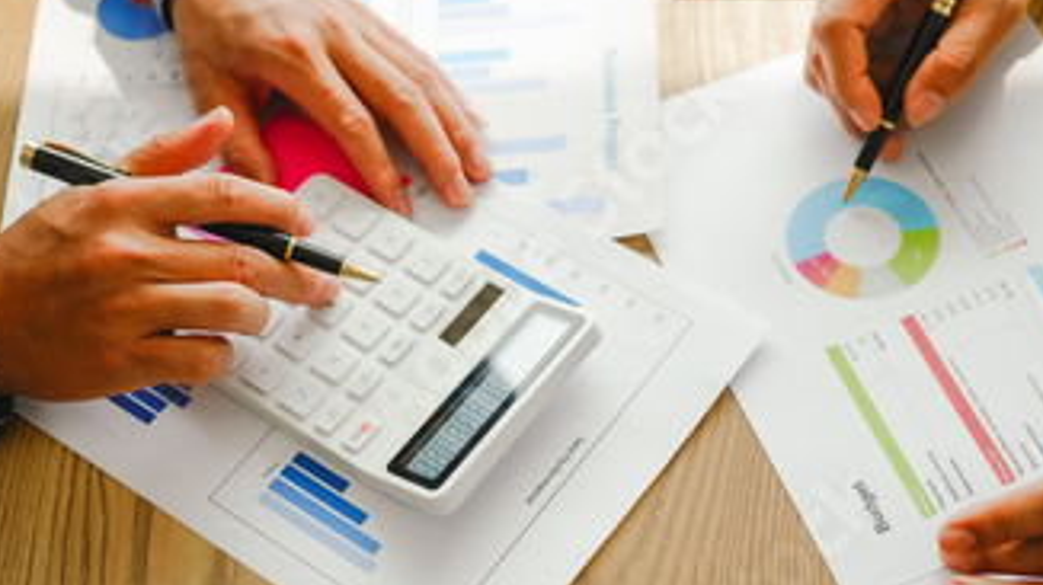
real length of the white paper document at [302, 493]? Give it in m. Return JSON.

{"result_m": 0.270}

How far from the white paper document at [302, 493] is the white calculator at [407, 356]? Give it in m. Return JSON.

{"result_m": 0.064}

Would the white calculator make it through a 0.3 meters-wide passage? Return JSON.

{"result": true}

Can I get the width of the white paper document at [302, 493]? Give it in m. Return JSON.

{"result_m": 0.168}

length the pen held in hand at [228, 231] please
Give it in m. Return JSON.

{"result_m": 0.146}

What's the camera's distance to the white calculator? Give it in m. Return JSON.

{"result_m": 0.645}

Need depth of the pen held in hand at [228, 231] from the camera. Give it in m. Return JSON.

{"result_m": 0.662}

